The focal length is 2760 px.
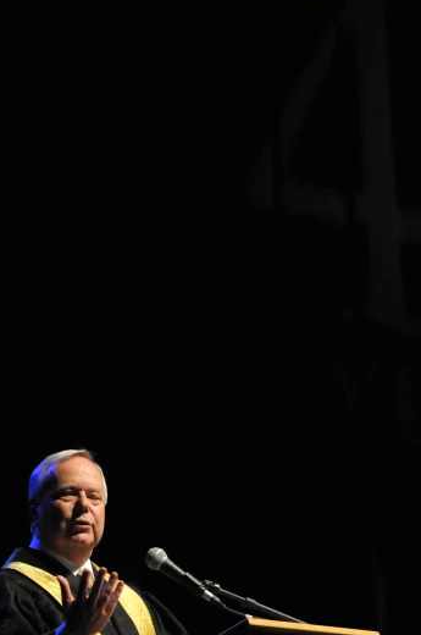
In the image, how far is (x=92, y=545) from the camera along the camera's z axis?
31.0 feet

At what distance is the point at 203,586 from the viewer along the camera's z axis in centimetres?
781

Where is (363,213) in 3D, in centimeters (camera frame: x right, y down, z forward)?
(80, -55, 1455)

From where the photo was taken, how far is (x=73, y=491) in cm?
946

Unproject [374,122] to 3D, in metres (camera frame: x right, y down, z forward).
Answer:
(0.88, -1.05, 14.90)

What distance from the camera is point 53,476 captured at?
9.51 metres

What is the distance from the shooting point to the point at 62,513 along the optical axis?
941cm

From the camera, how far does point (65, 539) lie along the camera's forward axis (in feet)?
30.7

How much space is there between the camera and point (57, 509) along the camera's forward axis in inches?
371

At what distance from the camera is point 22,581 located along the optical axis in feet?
29.5

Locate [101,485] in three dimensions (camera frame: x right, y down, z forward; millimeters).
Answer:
(-379, 585, 9628)

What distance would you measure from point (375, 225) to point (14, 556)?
5597 mm

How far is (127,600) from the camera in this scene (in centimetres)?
971
